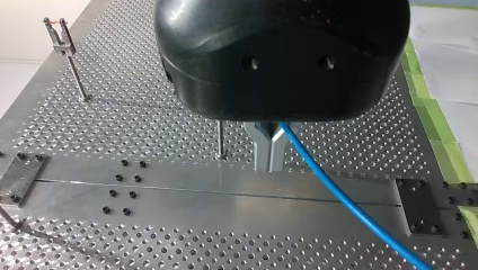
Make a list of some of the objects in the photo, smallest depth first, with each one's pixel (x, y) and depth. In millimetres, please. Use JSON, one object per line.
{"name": "metal clamp", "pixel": [65, 46], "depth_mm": 584}
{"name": "metal post", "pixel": [221, 154], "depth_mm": 589}
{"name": "metal post", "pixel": [85, 98], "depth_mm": 672}

